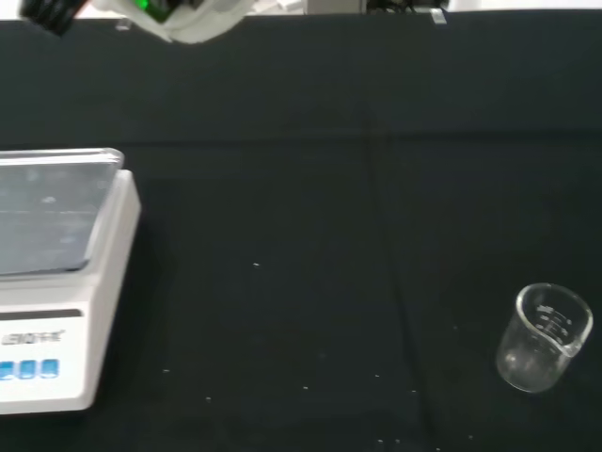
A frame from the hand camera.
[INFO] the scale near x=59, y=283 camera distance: 45.3 centimeters
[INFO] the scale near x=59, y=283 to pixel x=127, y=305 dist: 7.6 centimeters
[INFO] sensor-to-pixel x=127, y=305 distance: 51.6 centimeters
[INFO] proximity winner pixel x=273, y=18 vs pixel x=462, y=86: pixel x=462, y=86
